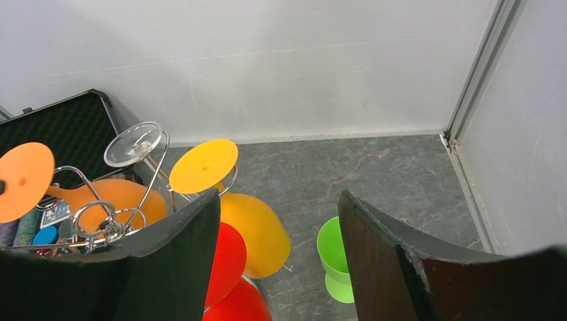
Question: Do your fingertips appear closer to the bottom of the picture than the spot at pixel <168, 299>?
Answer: no

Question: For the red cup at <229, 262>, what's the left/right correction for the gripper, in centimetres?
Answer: 3.8 to the left

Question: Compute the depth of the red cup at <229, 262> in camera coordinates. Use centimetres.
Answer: 21.9

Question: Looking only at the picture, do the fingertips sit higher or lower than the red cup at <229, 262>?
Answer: higher

